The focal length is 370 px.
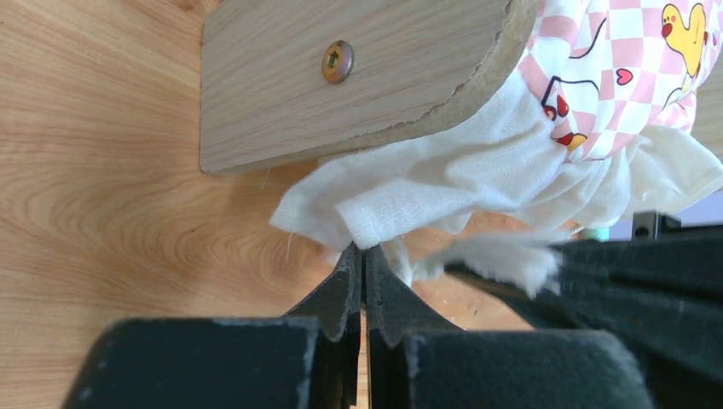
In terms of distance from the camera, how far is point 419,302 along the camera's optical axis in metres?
0.09

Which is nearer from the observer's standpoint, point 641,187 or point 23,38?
point 23,38

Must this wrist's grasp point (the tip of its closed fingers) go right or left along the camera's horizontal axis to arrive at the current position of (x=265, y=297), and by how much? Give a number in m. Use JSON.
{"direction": "left", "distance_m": 0.054}

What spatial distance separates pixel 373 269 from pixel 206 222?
0.10 metres

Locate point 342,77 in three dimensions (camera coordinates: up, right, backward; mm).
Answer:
(37, -8, -106)

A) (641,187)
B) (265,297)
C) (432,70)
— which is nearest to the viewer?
(432,70)

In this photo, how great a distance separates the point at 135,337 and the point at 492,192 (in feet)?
0.41

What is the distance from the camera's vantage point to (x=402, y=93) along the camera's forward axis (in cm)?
9.2

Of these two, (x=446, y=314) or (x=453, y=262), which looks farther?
(x=446, y=314)

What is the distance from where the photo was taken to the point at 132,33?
0.503 ft

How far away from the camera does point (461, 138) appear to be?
0.13 metres

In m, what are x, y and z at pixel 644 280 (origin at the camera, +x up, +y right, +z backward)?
(-0.021, 0.079, -0.105)

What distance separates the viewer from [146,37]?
0.515 ft

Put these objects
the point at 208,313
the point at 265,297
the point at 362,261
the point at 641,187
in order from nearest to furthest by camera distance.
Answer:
the point at 362,261, the point at 208,313, the point at 265,297, the point at 641,187

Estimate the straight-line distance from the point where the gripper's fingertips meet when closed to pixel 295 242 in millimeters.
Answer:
74

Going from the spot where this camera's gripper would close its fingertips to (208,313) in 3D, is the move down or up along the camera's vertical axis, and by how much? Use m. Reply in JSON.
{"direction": "down", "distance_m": 0.032}

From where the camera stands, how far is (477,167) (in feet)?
0.44

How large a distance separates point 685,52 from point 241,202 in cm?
26.0

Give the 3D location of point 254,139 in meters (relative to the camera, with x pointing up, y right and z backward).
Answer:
(0.026, -0.043, -0.139)

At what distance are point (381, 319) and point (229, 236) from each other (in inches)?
5.05

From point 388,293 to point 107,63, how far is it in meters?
0.15

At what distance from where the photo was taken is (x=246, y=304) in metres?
0.19

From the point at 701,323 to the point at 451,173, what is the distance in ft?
0.27

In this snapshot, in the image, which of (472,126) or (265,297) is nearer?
(472,126)

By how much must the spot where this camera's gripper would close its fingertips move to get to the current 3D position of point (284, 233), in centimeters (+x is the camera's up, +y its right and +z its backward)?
(0.3, -4.6, -5.6)

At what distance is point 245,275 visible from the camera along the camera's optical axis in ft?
0.61

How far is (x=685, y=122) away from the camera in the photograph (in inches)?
12.31
